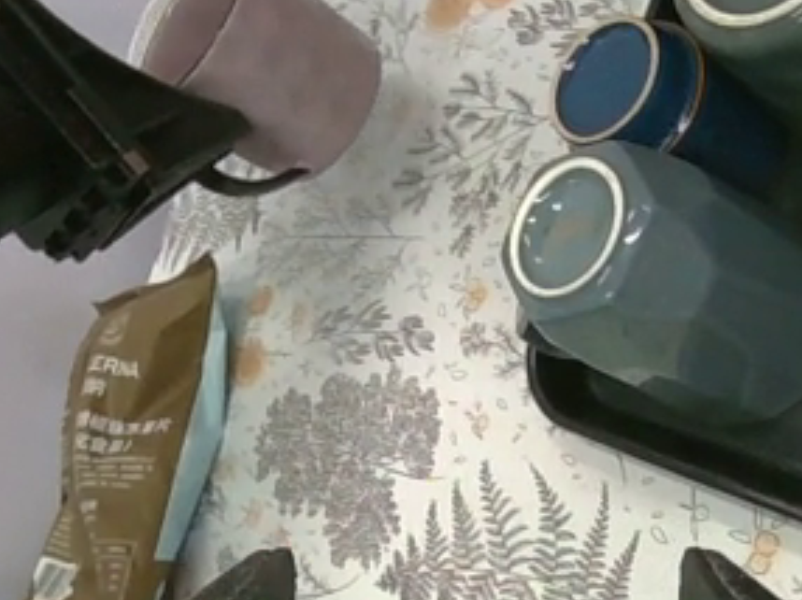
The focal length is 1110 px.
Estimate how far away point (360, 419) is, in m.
0.59
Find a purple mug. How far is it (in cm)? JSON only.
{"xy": [234, 32], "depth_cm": 48.2}
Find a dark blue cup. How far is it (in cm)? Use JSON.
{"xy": [640, 82], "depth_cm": 38.8}
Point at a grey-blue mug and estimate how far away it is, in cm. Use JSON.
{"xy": [646, 270], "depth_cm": 33.9}
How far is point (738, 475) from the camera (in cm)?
40.7
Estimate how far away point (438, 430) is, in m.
0.54
